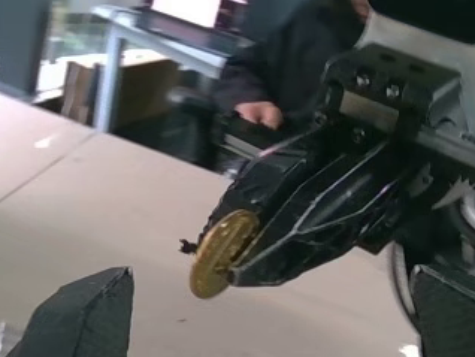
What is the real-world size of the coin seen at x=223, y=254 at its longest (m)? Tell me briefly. Taking its longest dimension, the coin seen at x=223, y=254 measures about 0.025 m.
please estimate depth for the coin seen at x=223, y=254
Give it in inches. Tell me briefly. The range from the camera to the coin seen at x=223, y=254 is 5.8 in.
